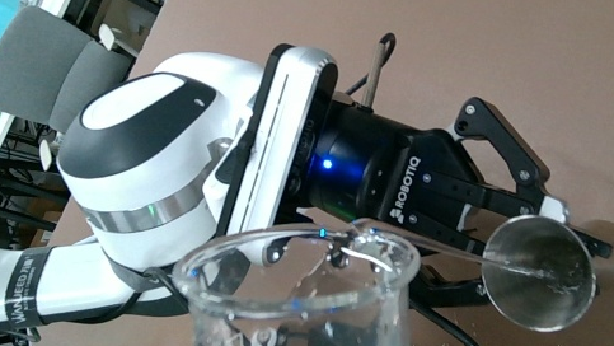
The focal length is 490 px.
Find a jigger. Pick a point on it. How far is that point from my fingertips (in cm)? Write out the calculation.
Where the fingertips would meet: pixel (322, 331), depth: about 16.4 cm
Jigger: pixel (539, 281), depth: about 24.3 cm
Ahead = object depth - fingertip depth = 24.3 - 16.4 = 7.9 cm
Right of the fingertips: about 10.2 cm
Down from the fingertips: about 0.5 cm
Distance = sqrt(ahead^2 + right^2 + down^2) = sqrt(7.9^2 + 10.2^2 + 0.5^2) = 12.9 cm
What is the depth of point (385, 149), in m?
0.276
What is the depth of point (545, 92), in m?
0.480
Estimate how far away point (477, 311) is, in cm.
46.4
